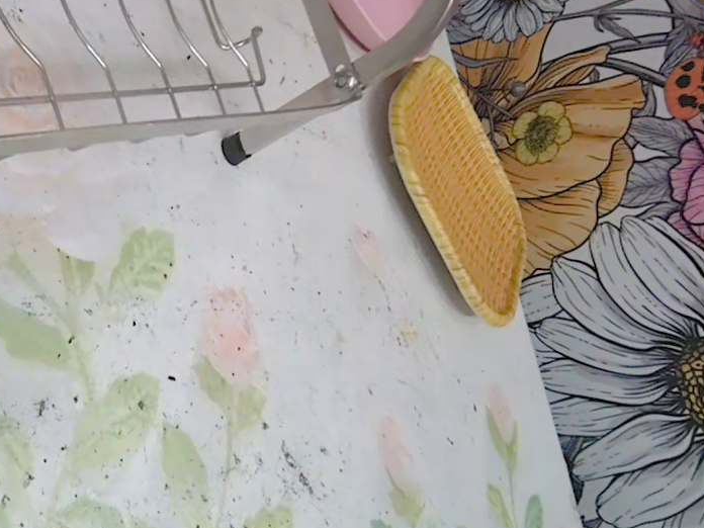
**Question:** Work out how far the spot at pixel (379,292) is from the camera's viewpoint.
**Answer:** Close to 0.500 m.

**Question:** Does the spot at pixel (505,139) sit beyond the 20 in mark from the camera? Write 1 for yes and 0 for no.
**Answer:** 1

